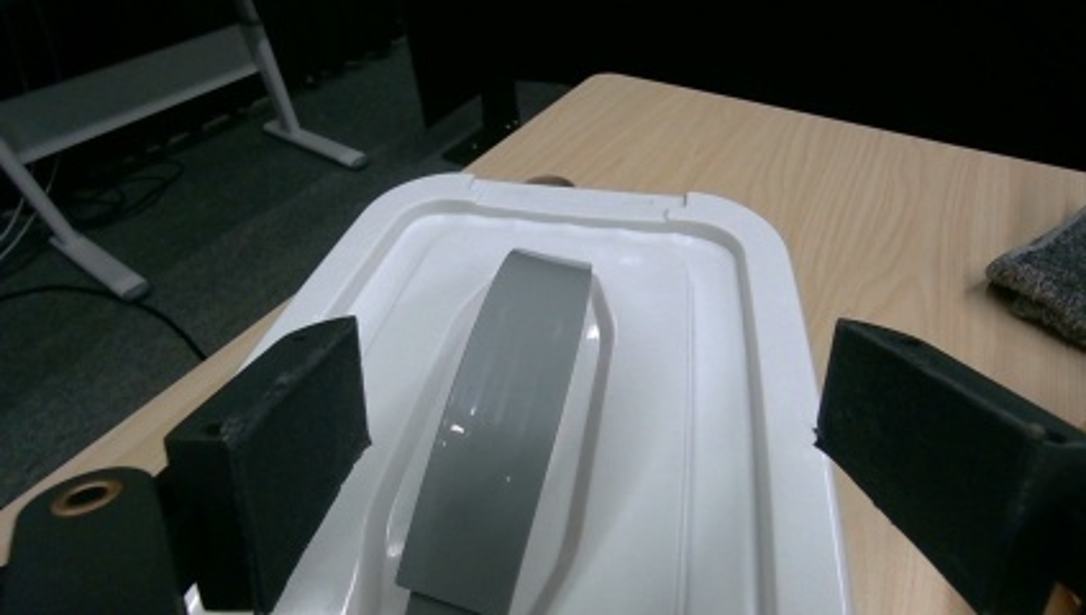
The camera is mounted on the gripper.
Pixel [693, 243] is 129 millimetres above the table.
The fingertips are 178 millimetres off the table.
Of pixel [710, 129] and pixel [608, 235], pixel [608, 235] is higher.
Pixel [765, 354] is 134 millimetres above the table.
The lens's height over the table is 263 millimetres.
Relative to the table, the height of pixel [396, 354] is 120 millimetres.
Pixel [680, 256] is 129 millimetres above the table.
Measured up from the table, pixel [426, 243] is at 124 millimetres.
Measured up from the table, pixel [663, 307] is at 132 millimetres.
